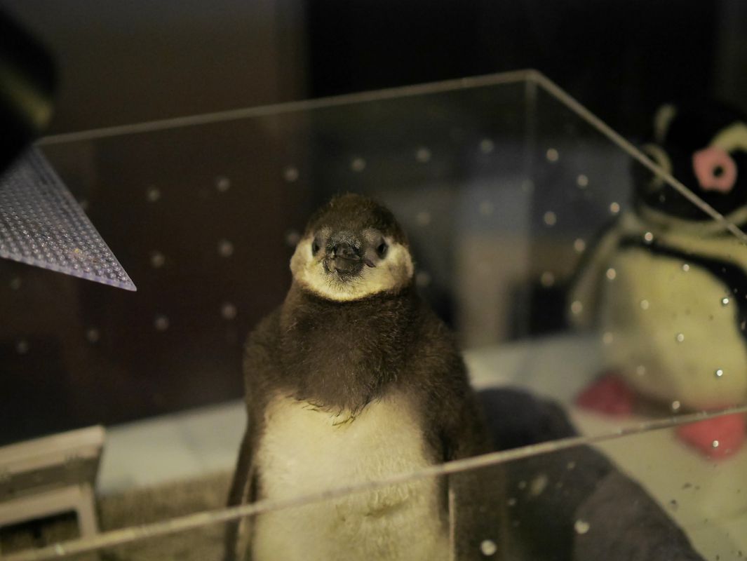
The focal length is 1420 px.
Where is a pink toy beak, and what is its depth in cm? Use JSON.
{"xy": [714, 170], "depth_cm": 104.7}
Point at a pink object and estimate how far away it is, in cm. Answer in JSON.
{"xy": [607, 397], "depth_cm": 120.5}
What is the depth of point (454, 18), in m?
1.254
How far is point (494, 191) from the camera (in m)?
1.194
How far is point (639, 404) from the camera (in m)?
1.170
